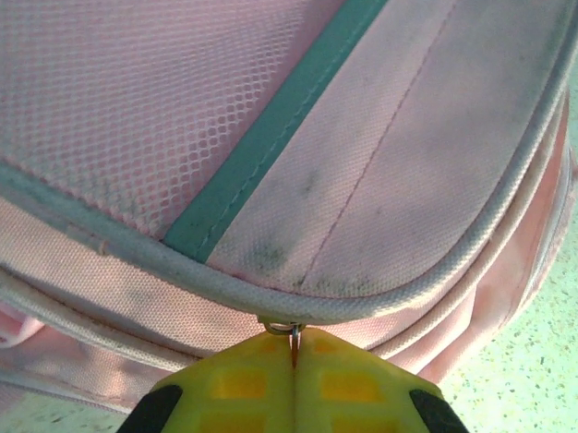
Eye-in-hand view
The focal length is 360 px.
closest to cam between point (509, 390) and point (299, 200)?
point (299, 200)
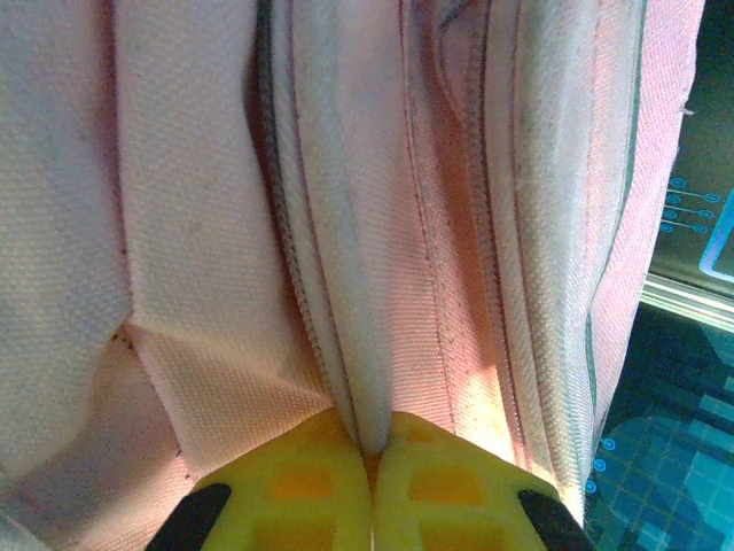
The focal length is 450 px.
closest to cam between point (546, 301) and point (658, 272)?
point (546, 301)
